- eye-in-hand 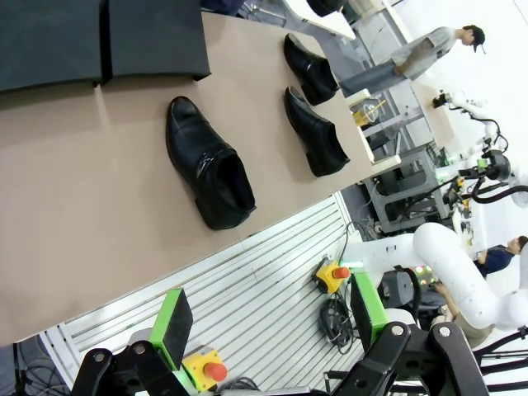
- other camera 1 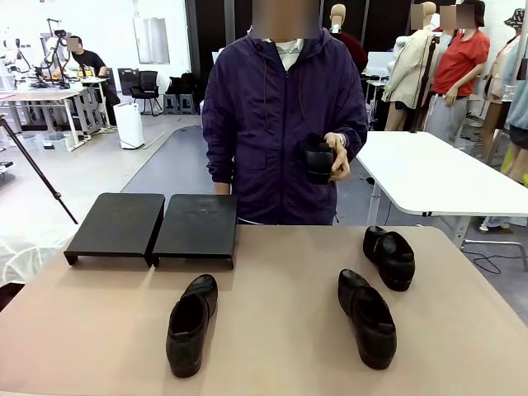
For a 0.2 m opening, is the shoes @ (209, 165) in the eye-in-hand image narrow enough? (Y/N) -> Y
